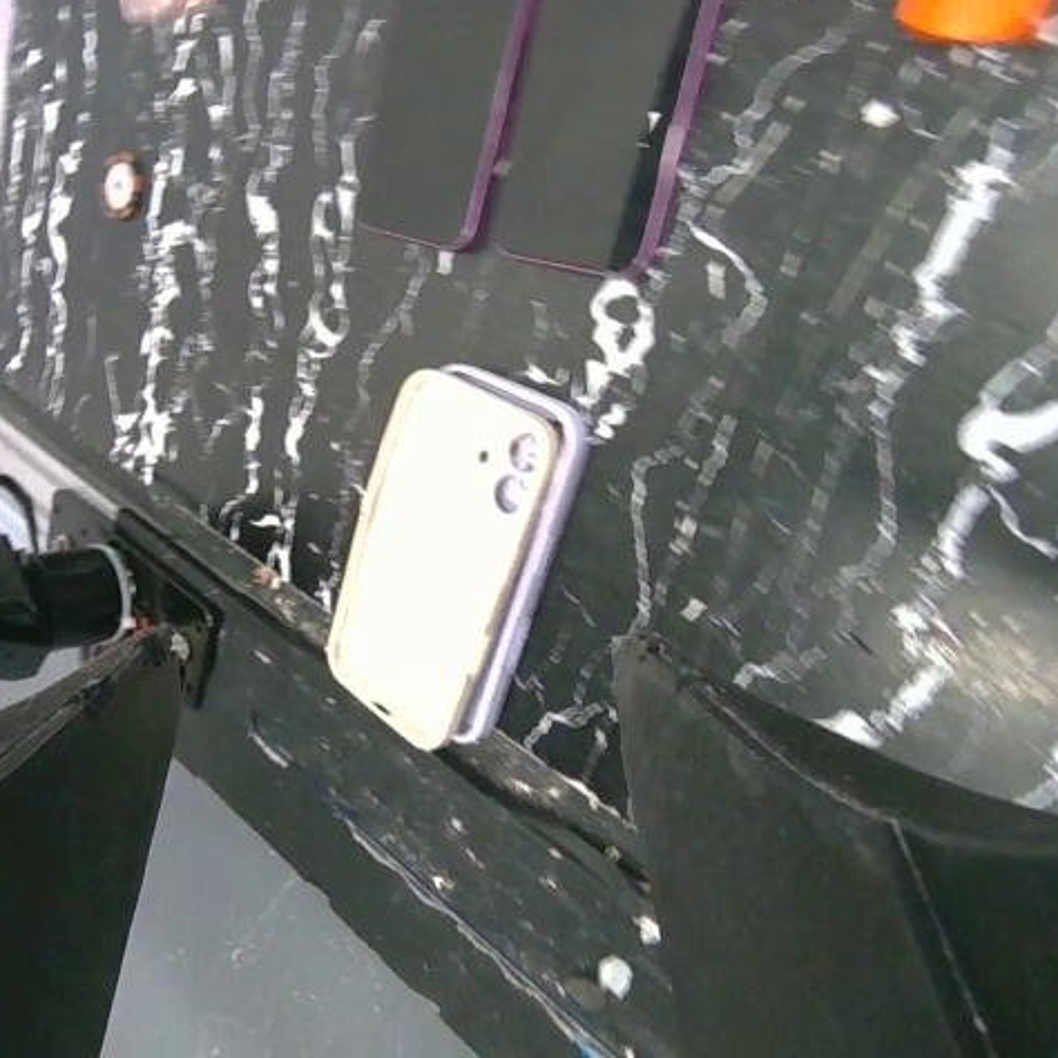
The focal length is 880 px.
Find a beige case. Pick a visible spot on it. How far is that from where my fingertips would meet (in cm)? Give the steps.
Where the fingertips would meet: at (396, 647), depth: about 14.9 cm
Beige case: at (436, 554), depth: about 37.0 cm
Forward = object depth - fingertip depth = 37.0 - 14.9 = 22.1 cm
Right of the fingertips: about 1.5 cm
Down from the fingertips: about -1.0 cm
Total distance = sqrt(forward^2 + right^2 + down^2) = sqrt(22.1^2 + 1.5^2 + (-1.0)^2) = 22.2 cm
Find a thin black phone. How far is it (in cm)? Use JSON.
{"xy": [451, 36], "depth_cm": 35.7}
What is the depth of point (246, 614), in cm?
49.8
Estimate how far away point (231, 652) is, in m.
0.51
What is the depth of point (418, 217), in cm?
37.6
